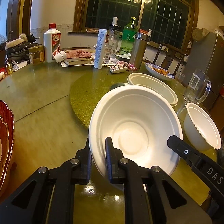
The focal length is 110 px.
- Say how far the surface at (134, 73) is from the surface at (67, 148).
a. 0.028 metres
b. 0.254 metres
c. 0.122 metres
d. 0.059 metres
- b
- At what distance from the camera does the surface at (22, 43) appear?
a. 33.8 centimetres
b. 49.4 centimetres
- a
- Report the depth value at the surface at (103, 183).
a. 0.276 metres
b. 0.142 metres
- b
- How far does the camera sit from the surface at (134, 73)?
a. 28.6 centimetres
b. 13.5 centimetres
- a
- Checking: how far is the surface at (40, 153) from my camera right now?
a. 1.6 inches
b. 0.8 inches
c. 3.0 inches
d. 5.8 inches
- d
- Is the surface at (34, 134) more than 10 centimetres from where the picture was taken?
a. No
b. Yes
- b
